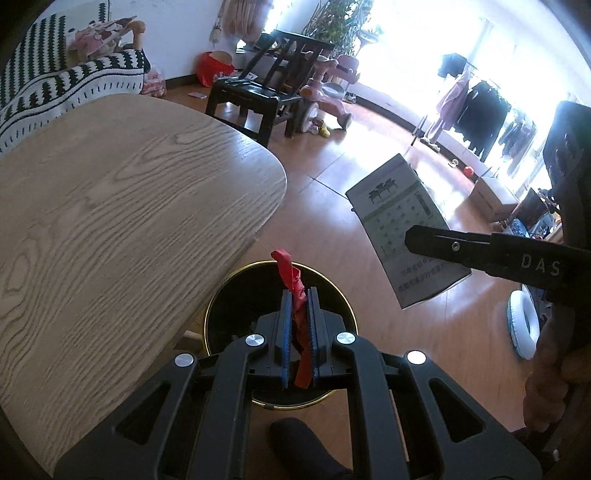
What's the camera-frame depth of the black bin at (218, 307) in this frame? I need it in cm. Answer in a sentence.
From the lens, the black bin at (218, 307) is about 33.7 cm away.
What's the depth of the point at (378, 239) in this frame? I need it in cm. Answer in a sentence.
From the lens, the point at (378, 239) is about 15.1 cm away.
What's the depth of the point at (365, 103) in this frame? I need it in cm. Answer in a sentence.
From the lens, the point at (365, 103) is about 261.4 cm away.
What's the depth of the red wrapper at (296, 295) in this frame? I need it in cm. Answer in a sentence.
From the lens, the red wrapper at (296, 295) is about 12.5 cm away.
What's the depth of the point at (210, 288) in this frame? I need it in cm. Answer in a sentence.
From the lens, the point at (210, 288) is about 14.1 cm away.
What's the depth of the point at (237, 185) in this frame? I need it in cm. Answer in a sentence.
From the lens, the point at (237, 185) is about 20.7 cm away.
